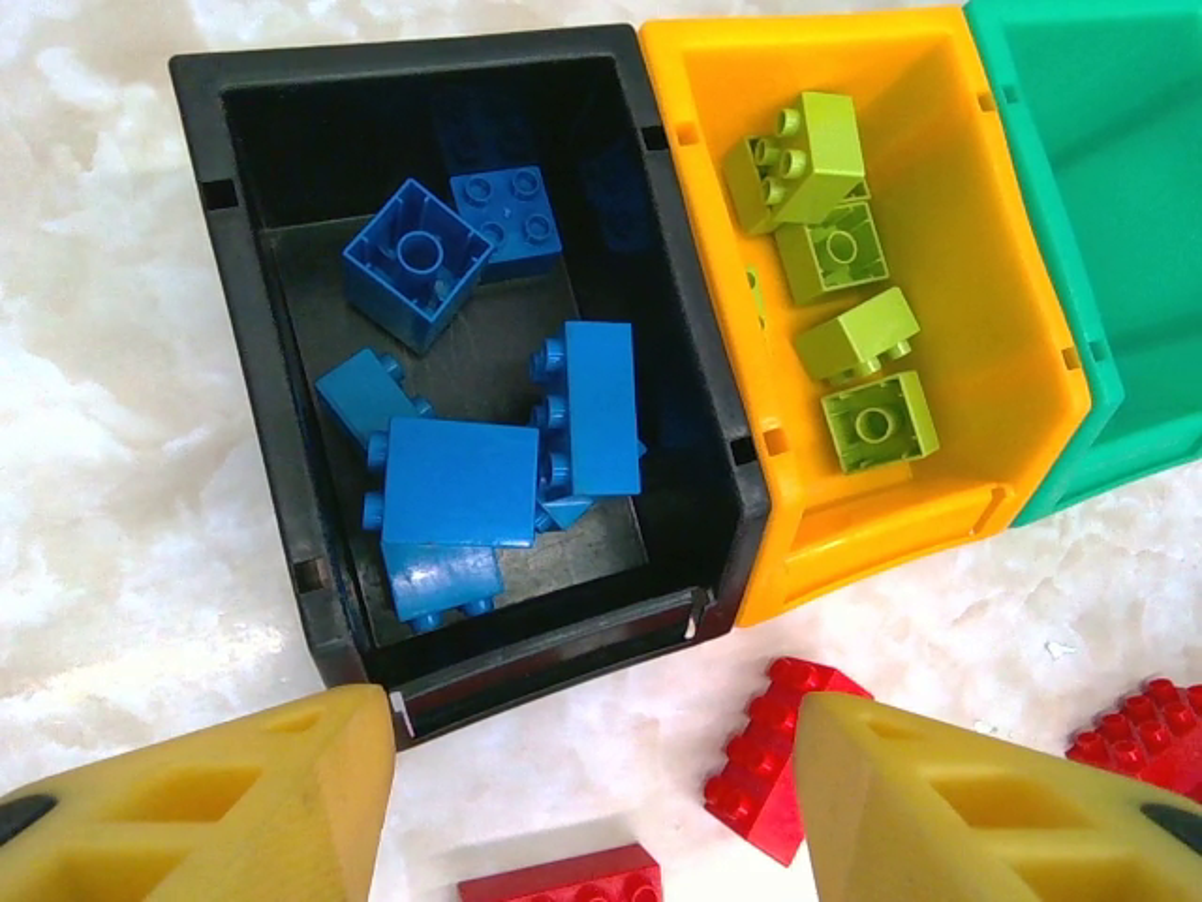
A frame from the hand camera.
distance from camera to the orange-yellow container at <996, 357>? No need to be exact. 25 cm
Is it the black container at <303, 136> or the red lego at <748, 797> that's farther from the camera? the red lego
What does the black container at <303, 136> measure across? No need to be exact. 12 cm
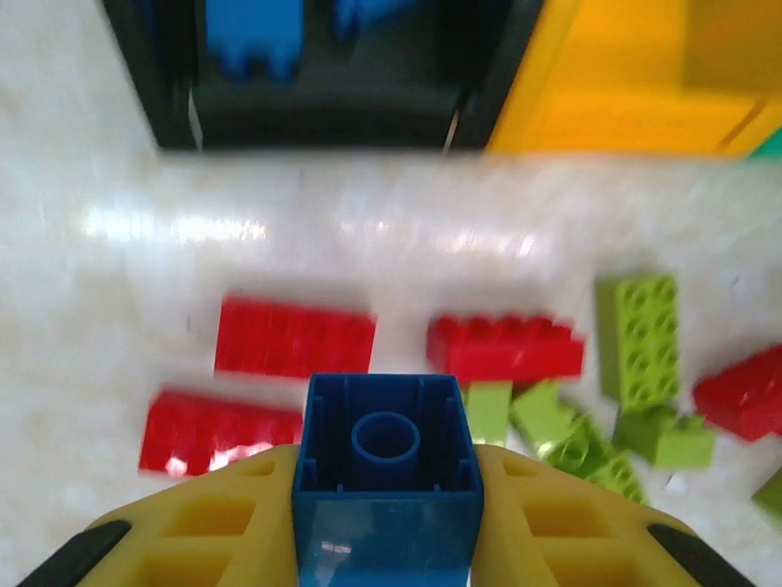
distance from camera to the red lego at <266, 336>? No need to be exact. 20 cm
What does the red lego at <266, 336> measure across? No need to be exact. 3 cm
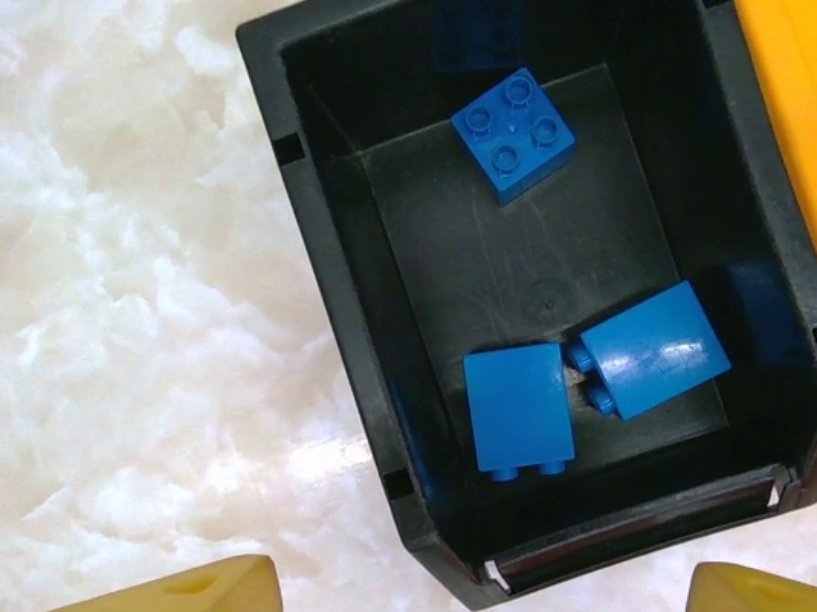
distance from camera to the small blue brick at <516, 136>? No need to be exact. 20 cm
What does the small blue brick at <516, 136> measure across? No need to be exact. 3 cm
